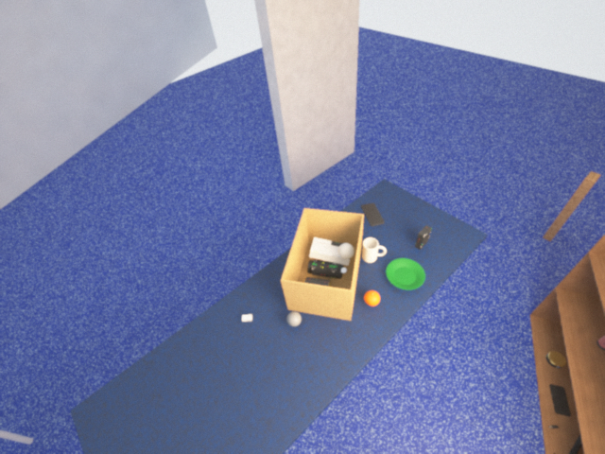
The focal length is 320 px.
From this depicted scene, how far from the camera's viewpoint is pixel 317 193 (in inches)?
114.68

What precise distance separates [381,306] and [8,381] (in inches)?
92.61

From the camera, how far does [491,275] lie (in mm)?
2191

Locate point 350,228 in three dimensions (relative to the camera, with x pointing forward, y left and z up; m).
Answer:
(1.428, -0.213, -0.006)

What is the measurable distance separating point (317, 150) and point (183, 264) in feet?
4.904

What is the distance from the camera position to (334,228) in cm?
145.3

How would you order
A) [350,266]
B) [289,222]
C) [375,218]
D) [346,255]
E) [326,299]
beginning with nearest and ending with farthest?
[326,299], [346,255], [350,266], [375,218], [289,222]

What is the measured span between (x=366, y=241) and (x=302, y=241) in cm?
28.4

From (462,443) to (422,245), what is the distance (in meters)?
1.025

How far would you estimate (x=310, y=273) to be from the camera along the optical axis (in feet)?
4.610

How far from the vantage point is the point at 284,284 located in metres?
1.179

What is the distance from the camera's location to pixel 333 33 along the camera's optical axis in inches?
91.44

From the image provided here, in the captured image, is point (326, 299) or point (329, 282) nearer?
point (326, 299)

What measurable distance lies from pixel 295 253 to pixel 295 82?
1.536 m

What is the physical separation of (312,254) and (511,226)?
6.275 feet

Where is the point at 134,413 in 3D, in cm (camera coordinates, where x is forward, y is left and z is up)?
(111.1, 58.3, -64.9)

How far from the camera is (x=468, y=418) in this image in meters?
1.648

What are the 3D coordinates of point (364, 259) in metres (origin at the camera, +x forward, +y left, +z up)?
(1.455, -0.282, -0.149)

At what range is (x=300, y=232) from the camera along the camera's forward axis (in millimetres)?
1356

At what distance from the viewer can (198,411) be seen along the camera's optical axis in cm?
109.7

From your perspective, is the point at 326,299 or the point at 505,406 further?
the point at 505,406

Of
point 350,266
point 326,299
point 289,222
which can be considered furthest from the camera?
point 289,222
